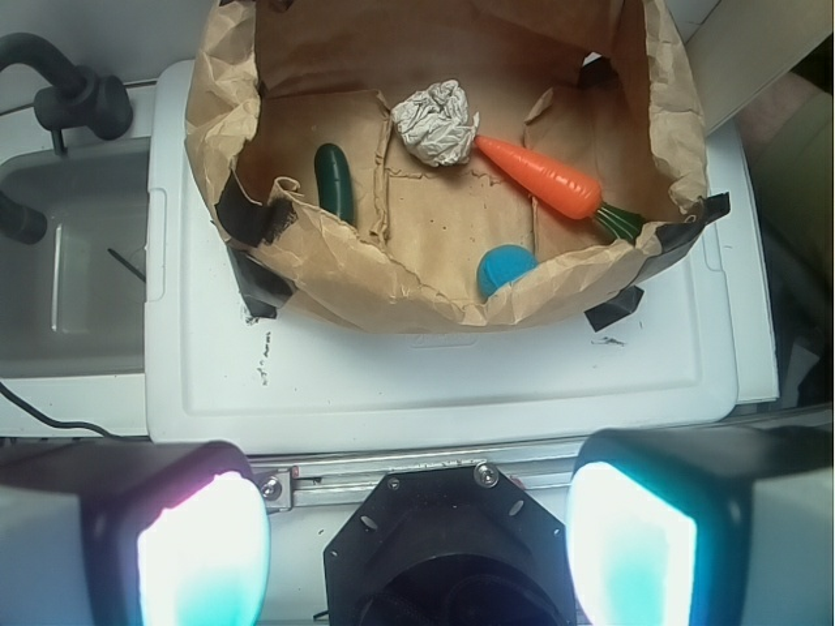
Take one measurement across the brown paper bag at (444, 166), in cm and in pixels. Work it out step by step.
Actual size ≈ 22.5 cm
Edges: (192, 166), (705, 166)
Size in pixels = 705 - 192 = 513 px
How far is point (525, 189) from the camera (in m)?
0.292
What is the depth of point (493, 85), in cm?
29.9
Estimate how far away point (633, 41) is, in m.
0.206
